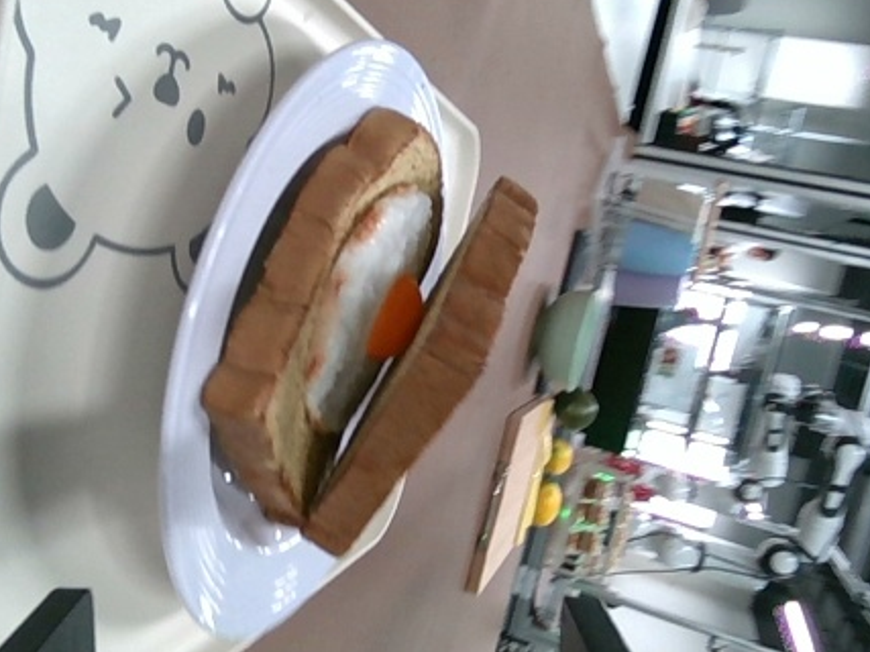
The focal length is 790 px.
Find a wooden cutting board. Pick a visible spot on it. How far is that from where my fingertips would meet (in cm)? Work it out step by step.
Where the fingertips would meet: at (329, 637), depth ≈ 16.4 cm
Wooden cutting board: at (520, 467), depth ≈ 104.9 cm
Forward = object depth − fingertip depth = 104.9 − 16.4 = 88.5 cm
Right of the fingertips ≈ 19.8 cm
Down from the fingertips ≈ 10.8 cm
Distance = √(forward² + right² + down²) = √(88.5² + 19.8² + 10.8²) = 91.3 cm
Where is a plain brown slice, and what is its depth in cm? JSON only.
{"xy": [443, 361], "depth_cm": 24.1}
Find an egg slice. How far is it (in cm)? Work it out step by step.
Pixel: (388, 243)
Edges: (311, 415), (414, 188)
Span in pixels = √((414 − 311)² + (415 − 188)²) = 249 px
True span ≈ 8.7 cm
Depth = focal length × true span ÷ span in pixels = 790 × 8.7 ÷ 249 = 27.6 cm
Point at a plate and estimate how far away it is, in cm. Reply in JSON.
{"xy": [243, 569], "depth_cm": 27.5}
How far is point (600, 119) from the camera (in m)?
1.044
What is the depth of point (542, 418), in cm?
113.1
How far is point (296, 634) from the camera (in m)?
0.440
